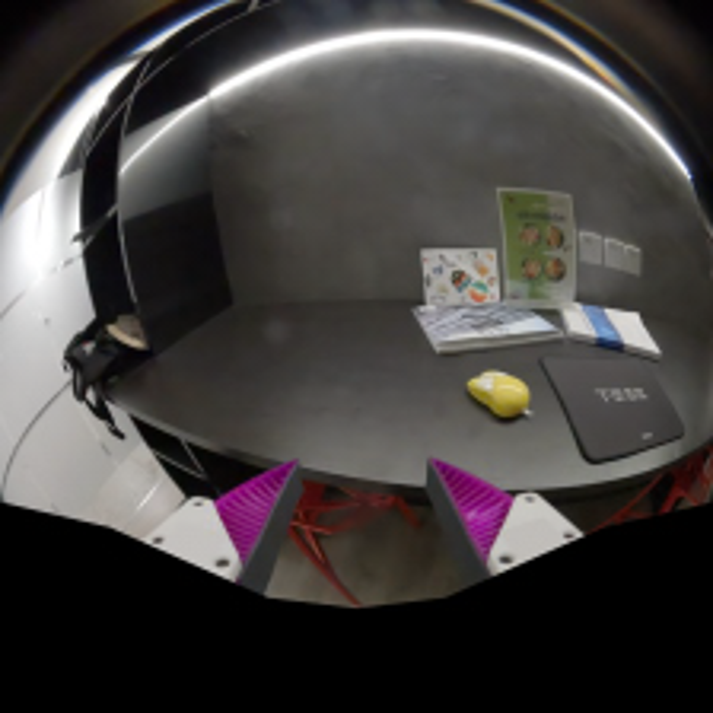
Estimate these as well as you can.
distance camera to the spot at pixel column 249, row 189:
29.5 inches.
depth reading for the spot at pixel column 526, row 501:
3.3 inches.
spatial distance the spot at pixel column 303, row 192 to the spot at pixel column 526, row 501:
34.1 inches.
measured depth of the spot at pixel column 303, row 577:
37.3 inches.
